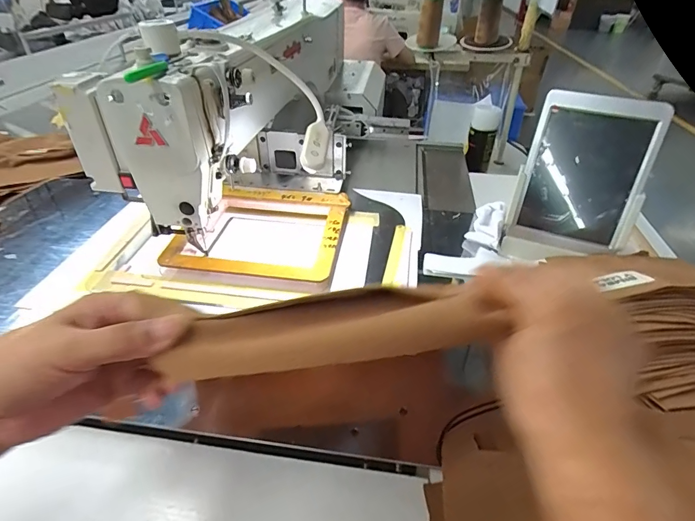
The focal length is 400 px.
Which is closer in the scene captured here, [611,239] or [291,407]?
[291,407]

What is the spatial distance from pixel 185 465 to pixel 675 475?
43.5 centimetres

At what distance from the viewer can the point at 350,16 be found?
67.58 inches

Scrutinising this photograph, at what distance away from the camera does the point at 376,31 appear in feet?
6.01

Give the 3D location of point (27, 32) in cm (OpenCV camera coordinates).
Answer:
(-125.5, -89.6, 158.6)

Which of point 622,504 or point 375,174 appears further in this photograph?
point 375,174

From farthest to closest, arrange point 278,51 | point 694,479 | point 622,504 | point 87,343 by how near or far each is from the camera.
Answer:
point 278,51, point 694,479, point 87,343, point 622,504

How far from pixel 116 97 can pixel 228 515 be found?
407 mm

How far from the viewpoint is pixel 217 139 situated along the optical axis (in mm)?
476

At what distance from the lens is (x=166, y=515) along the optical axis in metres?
0.35

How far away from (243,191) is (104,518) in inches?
18.55

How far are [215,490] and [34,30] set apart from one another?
6.490 ft

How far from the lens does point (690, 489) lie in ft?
1.11

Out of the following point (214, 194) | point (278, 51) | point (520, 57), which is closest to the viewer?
point (214, 194)

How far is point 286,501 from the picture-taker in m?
0.37

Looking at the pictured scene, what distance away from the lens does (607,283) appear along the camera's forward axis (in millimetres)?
430

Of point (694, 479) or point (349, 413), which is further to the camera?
point (349, 413)

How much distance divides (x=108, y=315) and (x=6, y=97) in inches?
53.66

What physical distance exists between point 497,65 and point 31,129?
127.0 centimetres

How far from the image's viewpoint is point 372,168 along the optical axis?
88.7 centimetres

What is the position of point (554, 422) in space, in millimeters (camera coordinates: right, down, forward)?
(107, 84, 209)

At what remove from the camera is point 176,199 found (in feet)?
1.55

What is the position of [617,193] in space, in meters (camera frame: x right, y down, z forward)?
(0.359, -0.089, 0.536)
